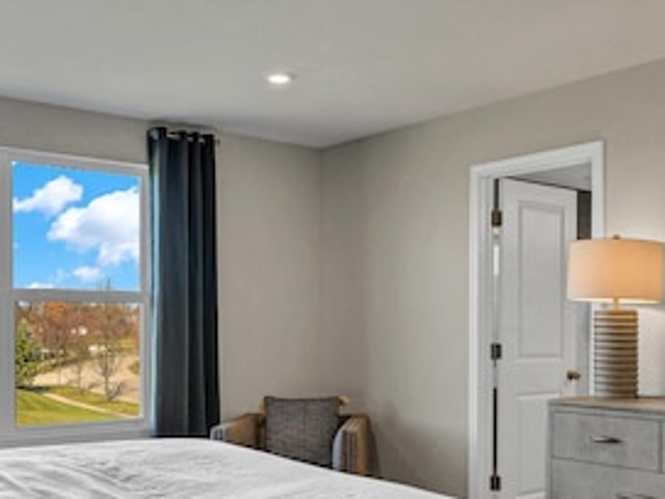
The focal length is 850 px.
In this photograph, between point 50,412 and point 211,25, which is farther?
point 50,412

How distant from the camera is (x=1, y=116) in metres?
4.41

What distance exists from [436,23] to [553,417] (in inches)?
66.9

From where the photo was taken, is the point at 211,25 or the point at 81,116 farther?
the point at 81,116

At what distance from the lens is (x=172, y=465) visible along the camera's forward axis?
8.05ft

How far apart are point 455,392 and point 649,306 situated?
1250 mm

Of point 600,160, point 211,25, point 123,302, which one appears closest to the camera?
point 211,25

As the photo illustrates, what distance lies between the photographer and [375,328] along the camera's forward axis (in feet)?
17.2

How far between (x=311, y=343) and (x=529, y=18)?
9.08 ft

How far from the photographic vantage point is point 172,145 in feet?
16.1

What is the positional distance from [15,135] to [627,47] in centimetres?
300

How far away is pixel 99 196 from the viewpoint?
479 centimetres

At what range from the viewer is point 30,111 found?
4.51 metres

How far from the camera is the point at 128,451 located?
2.66m

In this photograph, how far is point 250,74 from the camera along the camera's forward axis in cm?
405

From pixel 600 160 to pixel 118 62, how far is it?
89.2 inches

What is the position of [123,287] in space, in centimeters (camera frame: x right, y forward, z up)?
(-119, 481, -22)

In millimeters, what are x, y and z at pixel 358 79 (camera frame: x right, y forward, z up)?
(121, 4144, 801)

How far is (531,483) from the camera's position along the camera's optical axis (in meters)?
4.78

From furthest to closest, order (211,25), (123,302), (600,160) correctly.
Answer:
(123,302) → (600,160) → (211,25)

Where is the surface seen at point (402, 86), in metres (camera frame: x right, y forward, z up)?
(0.34, 4.28, 0.79)

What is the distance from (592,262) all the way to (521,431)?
4.99ft
